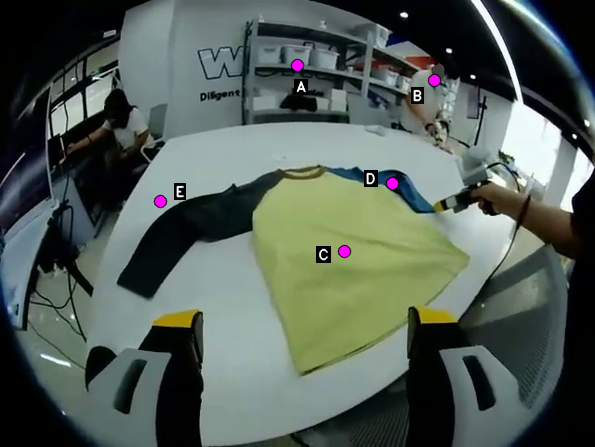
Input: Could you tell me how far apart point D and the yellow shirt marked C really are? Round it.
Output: 30 centimetres
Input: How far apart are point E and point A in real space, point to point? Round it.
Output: 208 centimetres
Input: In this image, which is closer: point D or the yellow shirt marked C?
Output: the yellow shirt marked C
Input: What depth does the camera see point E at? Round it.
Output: 37 centimetres
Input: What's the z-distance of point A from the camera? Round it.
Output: 162 centimetres
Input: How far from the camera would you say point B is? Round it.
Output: 106 centimetres
